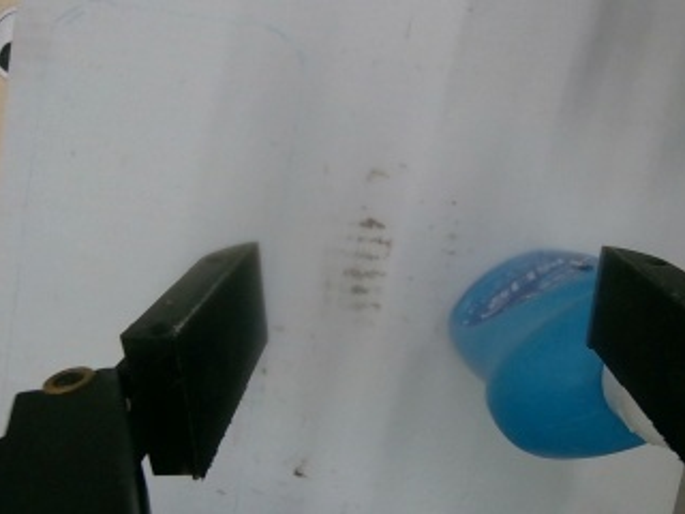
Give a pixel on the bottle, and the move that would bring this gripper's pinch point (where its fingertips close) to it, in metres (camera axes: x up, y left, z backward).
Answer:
(531,354), offset (-0.026, -0.046, -0.042)

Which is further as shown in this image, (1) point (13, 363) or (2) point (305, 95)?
(1) point (13, 363)

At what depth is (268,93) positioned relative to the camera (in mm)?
315

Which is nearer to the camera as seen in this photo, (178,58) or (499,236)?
(499,236)

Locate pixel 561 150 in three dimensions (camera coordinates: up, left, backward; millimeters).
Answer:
(70, -144, -293)

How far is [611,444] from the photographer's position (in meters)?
0.14

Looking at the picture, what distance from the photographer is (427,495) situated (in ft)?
1.03

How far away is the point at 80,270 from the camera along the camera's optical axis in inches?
13.27

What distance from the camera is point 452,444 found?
311 mm

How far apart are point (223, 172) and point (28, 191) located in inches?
5.43

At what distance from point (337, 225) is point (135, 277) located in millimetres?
144

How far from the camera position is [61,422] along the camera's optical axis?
0.210ft

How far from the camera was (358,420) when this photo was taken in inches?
12.52

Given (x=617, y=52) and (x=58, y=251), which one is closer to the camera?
(x=617, y=52)

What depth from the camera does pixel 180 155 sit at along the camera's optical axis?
32.4cm

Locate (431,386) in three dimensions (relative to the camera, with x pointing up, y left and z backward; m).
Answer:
(-0.088, -0.061, -0.311)

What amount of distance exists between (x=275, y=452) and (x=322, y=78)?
257mm

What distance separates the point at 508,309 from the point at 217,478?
24.4cm
